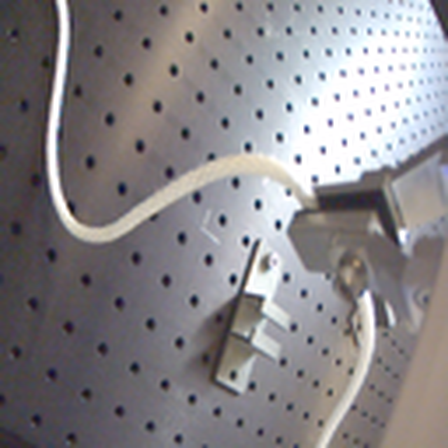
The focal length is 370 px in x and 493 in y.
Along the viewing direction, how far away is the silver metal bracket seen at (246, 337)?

255 mm

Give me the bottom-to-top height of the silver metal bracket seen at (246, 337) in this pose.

29 mm

